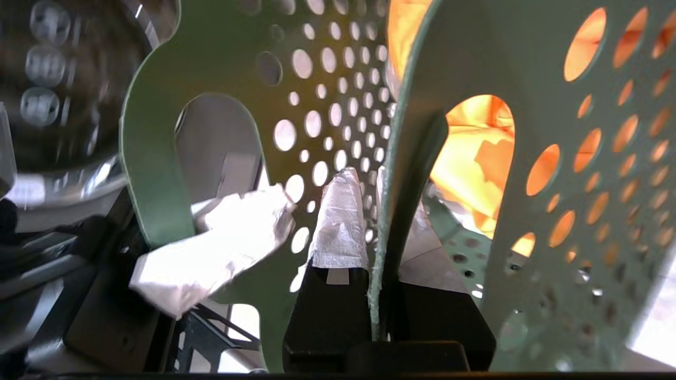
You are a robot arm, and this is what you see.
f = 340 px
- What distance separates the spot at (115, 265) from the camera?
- 6.3 inches.
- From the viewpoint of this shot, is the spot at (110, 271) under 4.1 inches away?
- No.
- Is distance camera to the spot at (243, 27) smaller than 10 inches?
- Yes.
